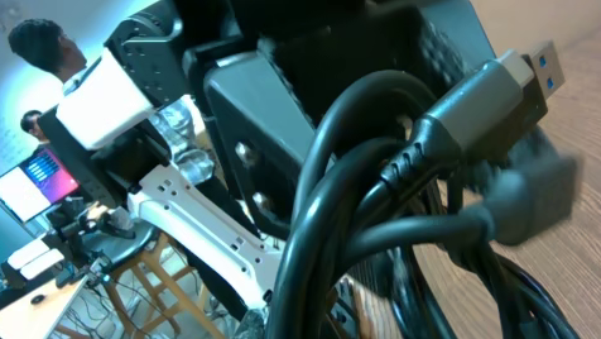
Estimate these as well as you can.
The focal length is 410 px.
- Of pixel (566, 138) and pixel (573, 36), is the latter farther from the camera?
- Yes.
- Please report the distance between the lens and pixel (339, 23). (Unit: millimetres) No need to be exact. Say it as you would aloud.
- One hundred thirty-one millimetres.
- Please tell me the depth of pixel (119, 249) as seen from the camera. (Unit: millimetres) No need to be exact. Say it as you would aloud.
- One thousand nine hundred fifty-seven millimetres.
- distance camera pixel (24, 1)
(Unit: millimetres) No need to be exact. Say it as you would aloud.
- Three thousand four hundred eighty-four millimetres.
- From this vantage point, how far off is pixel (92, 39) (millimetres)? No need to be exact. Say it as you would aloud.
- Three thousand five hundred eighty-one millimetres.
